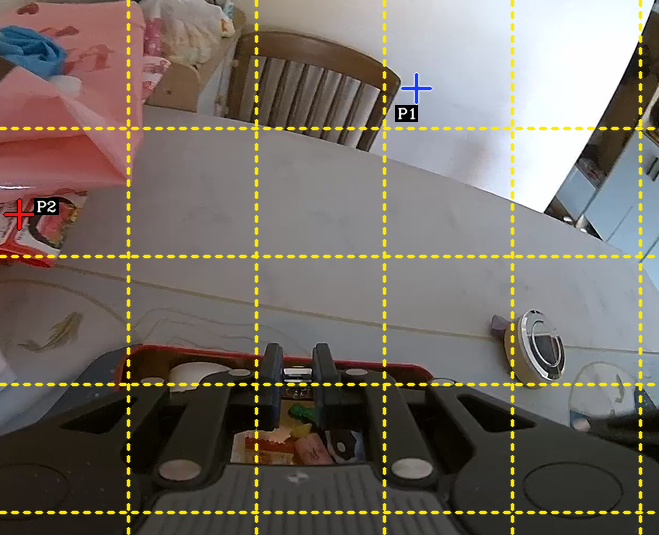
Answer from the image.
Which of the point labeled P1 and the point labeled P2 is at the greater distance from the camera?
point labeled P1
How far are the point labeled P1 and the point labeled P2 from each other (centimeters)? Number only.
116.0
